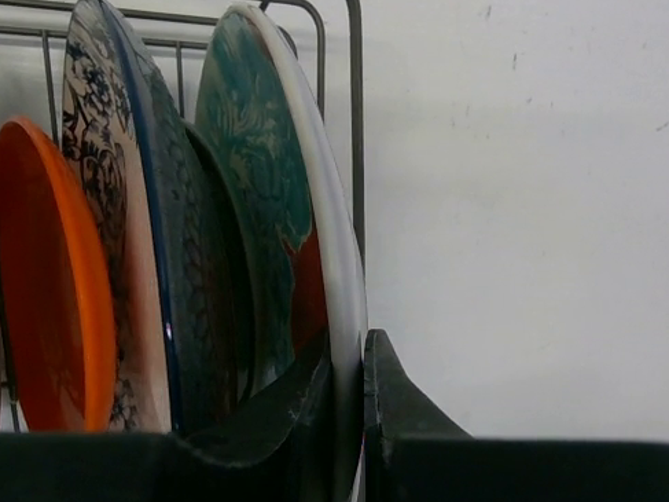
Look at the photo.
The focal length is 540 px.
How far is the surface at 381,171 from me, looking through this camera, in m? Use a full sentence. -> Along the camera's viewing axis, the surface at 381,171 is 0.347 metres out.
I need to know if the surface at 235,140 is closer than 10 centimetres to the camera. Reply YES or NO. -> NO.
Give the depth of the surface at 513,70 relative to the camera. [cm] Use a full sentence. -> Looking through the camera, the surface at 513,70 is about 36.9 centimetres away.
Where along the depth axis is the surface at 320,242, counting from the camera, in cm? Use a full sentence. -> The z-distance from the camera to the surface at 320,242 is 13.8 centimetres.
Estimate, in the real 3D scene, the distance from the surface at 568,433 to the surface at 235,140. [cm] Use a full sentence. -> The estimated distance from the surface at 235,140 to the surface at 568,433 is 36.6 centimetres.
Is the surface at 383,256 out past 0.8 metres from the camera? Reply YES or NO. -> NO.
